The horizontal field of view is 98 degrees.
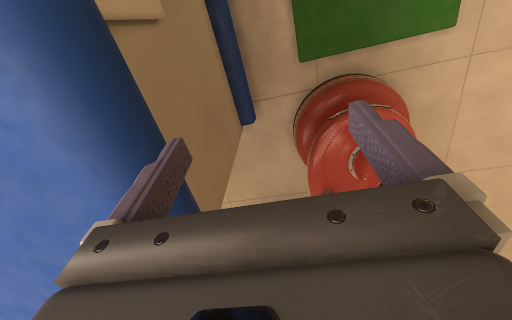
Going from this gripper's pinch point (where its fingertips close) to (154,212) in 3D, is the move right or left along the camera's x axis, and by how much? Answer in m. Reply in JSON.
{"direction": "left", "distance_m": 0.056}

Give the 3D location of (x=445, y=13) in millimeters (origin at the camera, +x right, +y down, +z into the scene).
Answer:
(686, -530, 806)

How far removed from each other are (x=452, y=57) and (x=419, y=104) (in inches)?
7.99

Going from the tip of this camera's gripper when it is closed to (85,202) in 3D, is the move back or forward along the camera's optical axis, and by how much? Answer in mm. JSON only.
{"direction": "forward", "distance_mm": 28}

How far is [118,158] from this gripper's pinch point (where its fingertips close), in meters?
0.11

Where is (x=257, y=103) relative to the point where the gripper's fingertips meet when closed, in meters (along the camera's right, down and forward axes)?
(0.002, -0.250, 0.906)

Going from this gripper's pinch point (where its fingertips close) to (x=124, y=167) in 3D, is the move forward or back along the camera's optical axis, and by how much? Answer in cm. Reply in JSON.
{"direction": "forward", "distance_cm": 2.4}

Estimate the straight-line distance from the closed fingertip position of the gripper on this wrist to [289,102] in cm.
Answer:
94.0

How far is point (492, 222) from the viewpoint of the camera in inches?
2.37

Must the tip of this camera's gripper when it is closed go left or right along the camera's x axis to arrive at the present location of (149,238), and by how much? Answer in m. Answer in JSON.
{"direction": "left", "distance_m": 0.037}

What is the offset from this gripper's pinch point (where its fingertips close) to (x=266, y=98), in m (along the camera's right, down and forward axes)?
(0.044, -0.270, 0.890)

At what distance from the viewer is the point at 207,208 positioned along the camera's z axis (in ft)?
1.80

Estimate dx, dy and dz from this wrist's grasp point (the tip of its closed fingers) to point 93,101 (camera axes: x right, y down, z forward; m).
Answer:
(-0.116, -0.022, 0.000)

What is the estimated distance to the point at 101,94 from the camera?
0.506ft

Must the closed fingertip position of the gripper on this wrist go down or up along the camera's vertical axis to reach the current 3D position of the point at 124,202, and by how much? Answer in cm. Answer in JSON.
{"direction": "down", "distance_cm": 3.8}

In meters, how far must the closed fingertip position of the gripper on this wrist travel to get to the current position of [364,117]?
0.06

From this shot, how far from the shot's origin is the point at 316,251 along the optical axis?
0.05 m

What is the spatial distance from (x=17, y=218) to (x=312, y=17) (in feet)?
3.18

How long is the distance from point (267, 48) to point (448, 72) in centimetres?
76.2

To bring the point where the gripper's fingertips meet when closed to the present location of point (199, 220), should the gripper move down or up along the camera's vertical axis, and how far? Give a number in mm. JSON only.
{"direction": "down", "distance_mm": 37}
